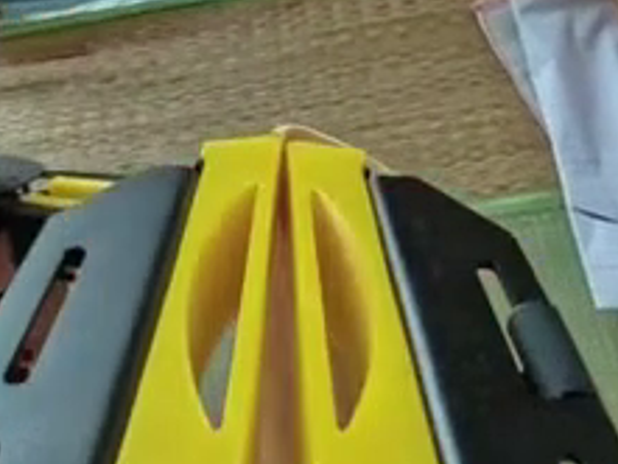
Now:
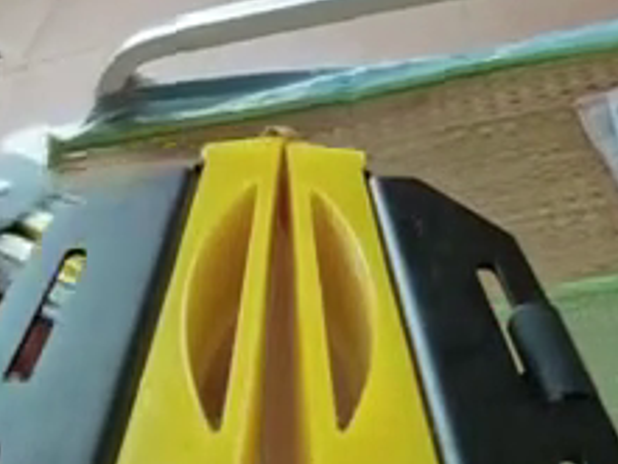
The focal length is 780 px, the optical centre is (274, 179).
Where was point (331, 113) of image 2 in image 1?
[199, 13]
